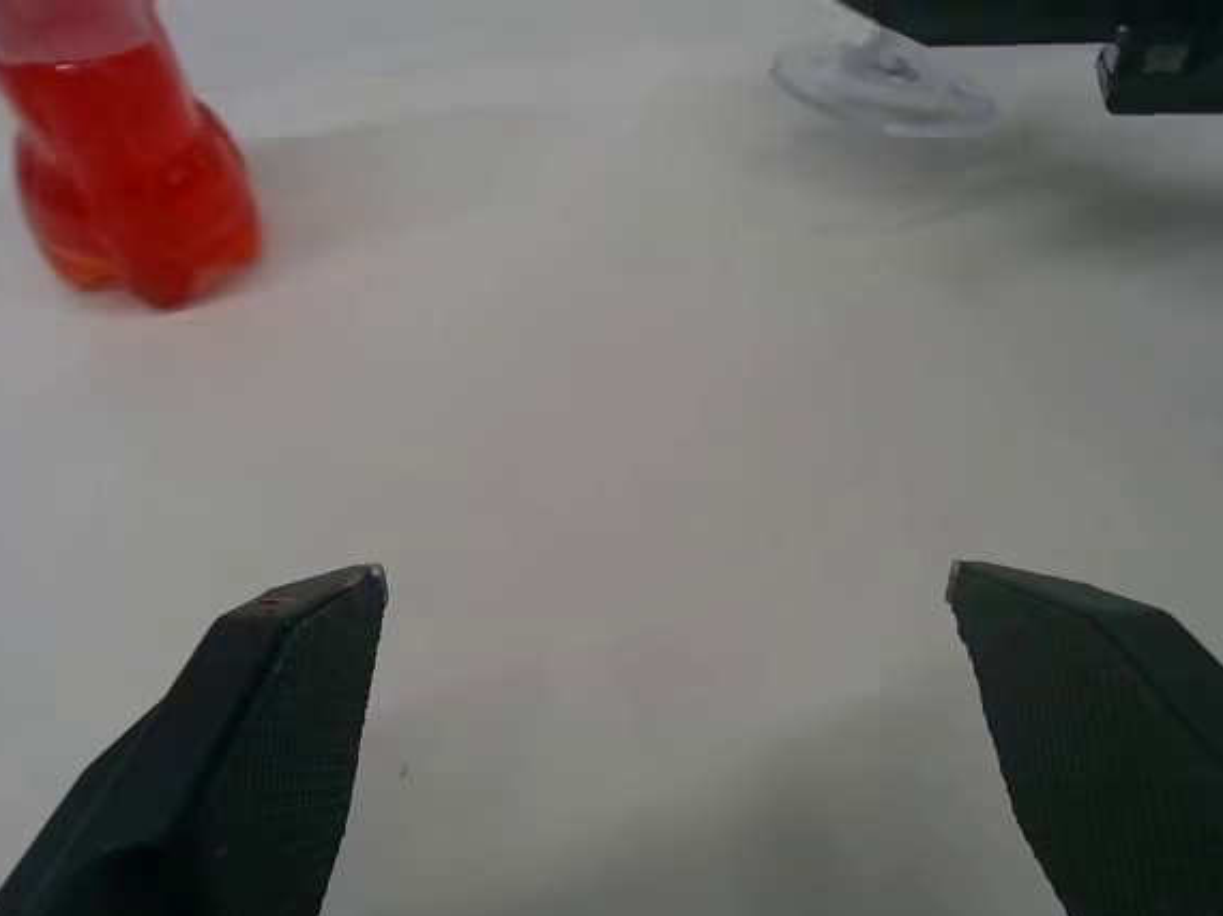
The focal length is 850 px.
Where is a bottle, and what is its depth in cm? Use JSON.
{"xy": [110, 159], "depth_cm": 19.8}
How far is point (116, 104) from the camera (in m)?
0.191
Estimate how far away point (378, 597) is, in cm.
10.2
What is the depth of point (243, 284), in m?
0.243
